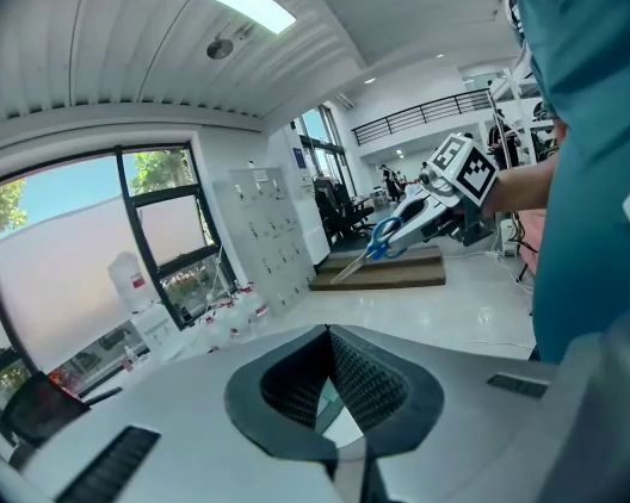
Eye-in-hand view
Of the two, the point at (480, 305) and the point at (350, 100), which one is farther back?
the point at (350, 100)
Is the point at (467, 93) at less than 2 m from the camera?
no
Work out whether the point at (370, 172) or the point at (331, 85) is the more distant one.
the point at (370, 172)
